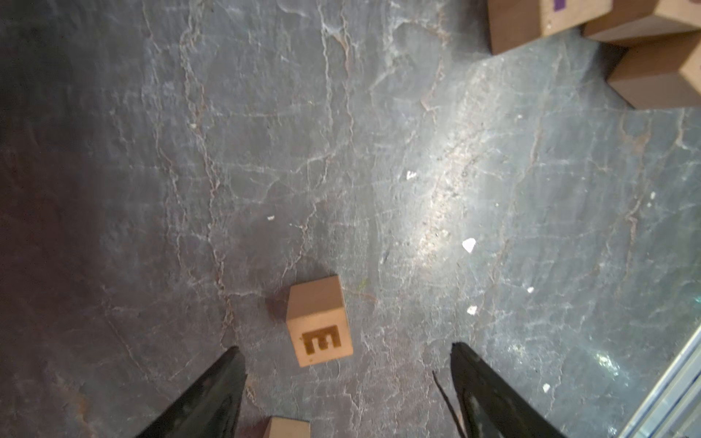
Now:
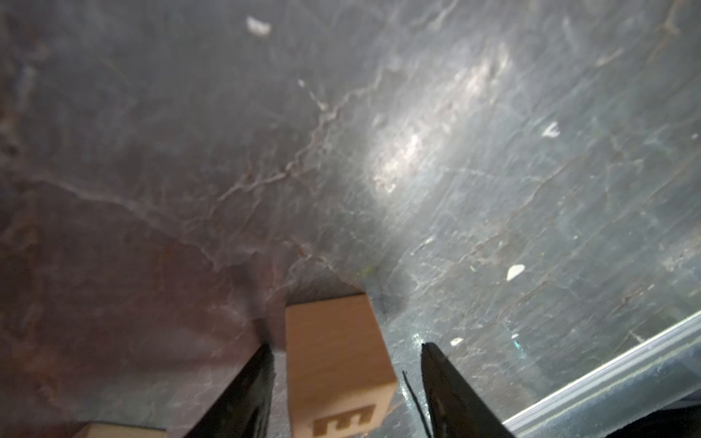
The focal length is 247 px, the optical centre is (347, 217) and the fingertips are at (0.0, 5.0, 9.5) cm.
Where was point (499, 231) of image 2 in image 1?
[429, 229]
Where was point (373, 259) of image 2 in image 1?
[363, 275]
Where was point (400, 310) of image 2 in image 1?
[403, 299]
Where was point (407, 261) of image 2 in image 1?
[383, 268]
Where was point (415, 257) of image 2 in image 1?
[386, 265]
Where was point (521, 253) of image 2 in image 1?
[461, 233]
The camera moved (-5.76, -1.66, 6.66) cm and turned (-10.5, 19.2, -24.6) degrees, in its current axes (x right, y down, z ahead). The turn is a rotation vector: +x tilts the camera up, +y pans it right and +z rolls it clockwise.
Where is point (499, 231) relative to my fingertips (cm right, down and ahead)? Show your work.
Same point in image 1: (429, 229)
Lens distortion: small
Corrected for the turn = (429, 229) rotated by (10.5, -19.2, 24.6) degrees = (343, 199)
Shift in x = 343 - 499 = -156 px
Pixels from centre = 343 - 347 = -4 px
Depth = (focal length * move right - pixels from centre * move ahead) / shift = (247 * (-5.76) - (-4) * 6.66) / (-156) = (-1422.72 - (-26.64)) / (-156) = -1396.08 / (-156) = 8.9 cm
Right of the camera = (x - centre x) * depth / focal length = (499 - 347) * 8.9 / 247 = 5.5 cm
Down from the camera = (y - centre y) * depth / focal length = (231 - 217) * 8.9 / 247 = 0.5 cm
Offset = (right, down, depth) - fingertips = (5.5, 0.5, 8.9) - (0.0, 5.0, 9.5) = (5.5, -4.5, -0.6) cm
Between the fingers? no
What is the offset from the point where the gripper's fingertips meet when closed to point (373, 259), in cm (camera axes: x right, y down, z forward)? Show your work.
Same point in image 1: (363, 275)
Lens distortion: small
Corrected for the turn = (363, 275) rotated by (10.5, -19.2, 24.6) degrees = (265, 215)
Shift in x = 265 - 373 = -108 px
Pixels from centre = 265 - 347 = -82 px
Depth = (focal length * move right - pixels from centre * move ahead) / shift = (247 * (-5.76) - (-82) * 6.66) / (-108) = (-1422.72 - (-546.12)) / (-108) = -876.6 / (-108) = 8.1 cm
Right of the camera = (x - centre x) * depth / focal length = (373 - 347) * 8.1 / 247 = 0.9 cm
Down from the camera = (y - centre y) * depth / focal length = (259 - 217) * 8.1 / 247 = 1.4 cm
Offset = (right, down, depth) - fingertips = (0.9, 1.4, 8.1) - (0.0, 5.0, 9.5) = (0.9, -3.6, -1.4) cm
Between the fingers? no
